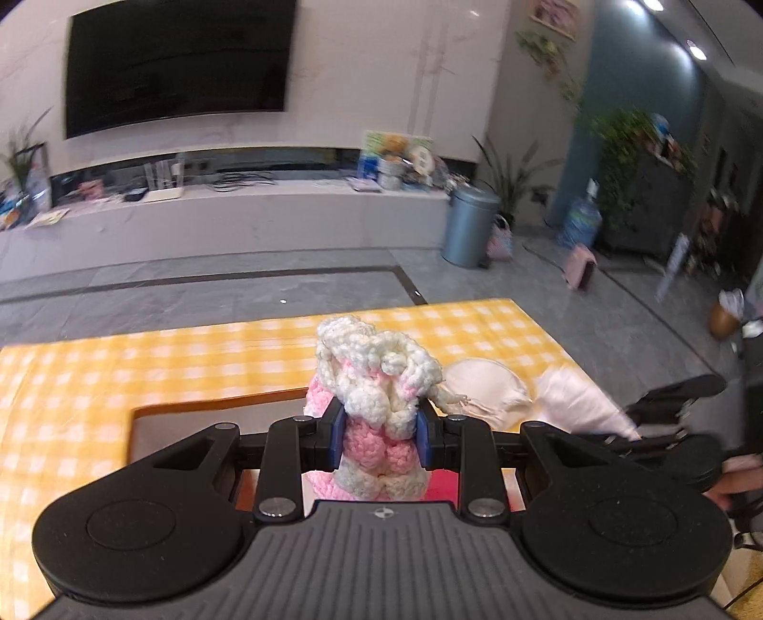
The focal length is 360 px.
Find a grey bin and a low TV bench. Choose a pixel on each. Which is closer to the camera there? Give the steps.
Grey bin: pixel (469, 224), depth ~ 173.1 cm
Low TV bench: pixel (229, 210), depth ~ 151.6 cm
Compare the depths: 151.6 < 173.1
Answer: low TV bench
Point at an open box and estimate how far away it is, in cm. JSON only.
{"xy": [214, 403], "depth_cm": 33.1}
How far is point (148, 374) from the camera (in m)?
0.462
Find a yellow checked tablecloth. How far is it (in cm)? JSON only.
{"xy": [190, 348], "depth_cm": 52.5}
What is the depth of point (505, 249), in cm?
197.0
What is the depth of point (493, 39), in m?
1.524
